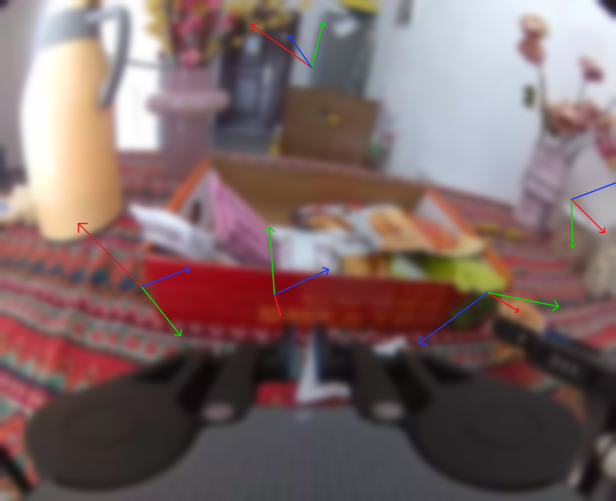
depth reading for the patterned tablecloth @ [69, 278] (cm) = 22.9
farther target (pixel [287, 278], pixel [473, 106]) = pixel [473, 106]
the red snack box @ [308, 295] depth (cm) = 20.3
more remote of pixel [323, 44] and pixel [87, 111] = pixel [323, 44]
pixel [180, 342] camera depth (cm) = 20.4
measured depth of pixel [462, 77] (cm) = 105.8
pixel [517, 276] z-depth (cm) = 37.4
